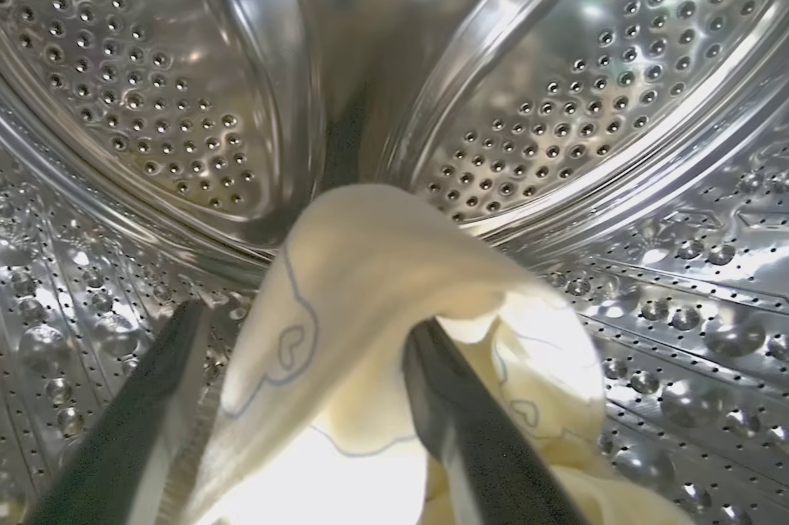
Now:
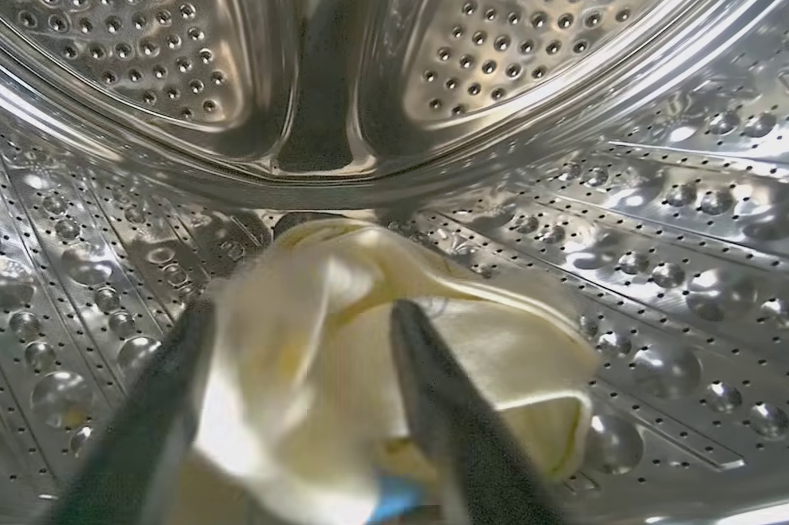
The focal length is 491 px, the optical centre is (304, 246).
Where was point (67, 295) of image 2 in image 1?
[97, 364]
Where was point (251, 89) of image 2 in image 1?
[277, 187]
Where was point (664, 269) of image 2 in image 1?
[641, 376]
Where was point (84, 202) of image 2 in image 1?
[118, 277]
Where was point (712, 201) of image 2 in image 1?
[682, 318]
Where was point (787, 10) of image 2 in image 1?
[748, 154]
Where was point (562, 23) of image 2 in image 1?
[550, 153]
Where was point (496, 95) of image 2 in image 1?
[491, 208]
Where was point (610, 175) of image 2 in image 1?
[592, 287]
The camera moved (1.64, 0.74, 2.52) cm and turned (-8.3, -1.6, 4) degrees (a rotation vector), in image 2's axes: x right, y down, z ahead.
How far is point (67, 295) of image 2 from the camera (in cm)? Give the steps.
Match in image 1: (97, 364)
Lens distortion: small
Without the rotation = (97, 364) rotated by (8.3, 1.6, -4) degrees = (124, 303)
Shift in x = 124 - 67 = 57 px
Pixels from centre = 124 - 304 = -180 px
Depth = (focal length * move right - pixels from centre * move ahead) / shift = (491 * 1.64 - (-180) * 2.52) / 57 = (805.24 - (-453.6)) / 57 = 1258.84 / 57 = 22.1 cm
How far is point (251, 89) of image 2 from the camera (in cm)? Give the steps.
Match in image 1: (277, 187)
Lens distortion: small
Without the rotation = (277, 187) rotated by (8.3, 1.6, -4) degrees = (283, 115)
Shift in x = 283 - 251 = 32 px
Pixels from centre = 283 - 304 = -21 px
Depth = (focal length * move right - pixels from centre * move ahead) / shift = (491 * 1.64 - (-21) * 2.52) / 32 = (805.24 - (-52.92)) / 32 = 858.16 / 32 = 26.8 cm
